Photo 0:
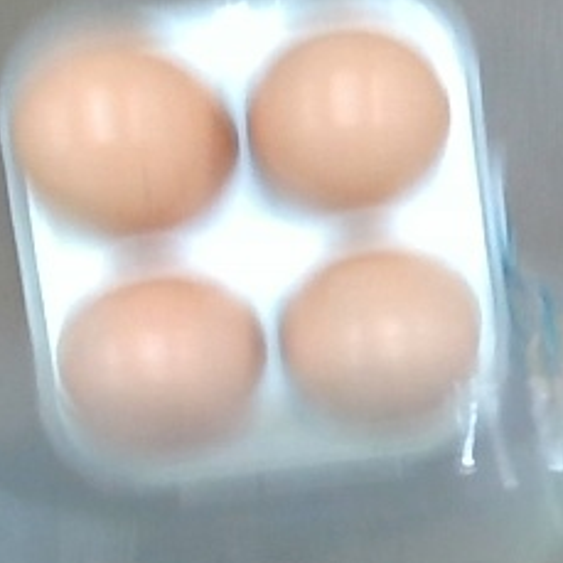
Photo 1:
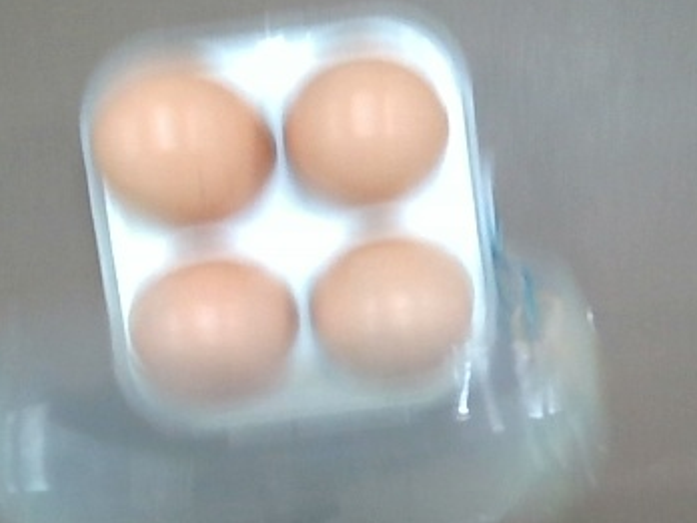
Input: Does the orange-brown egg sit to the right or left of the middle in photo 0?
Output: left
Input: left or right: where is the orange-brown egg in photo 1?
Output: left
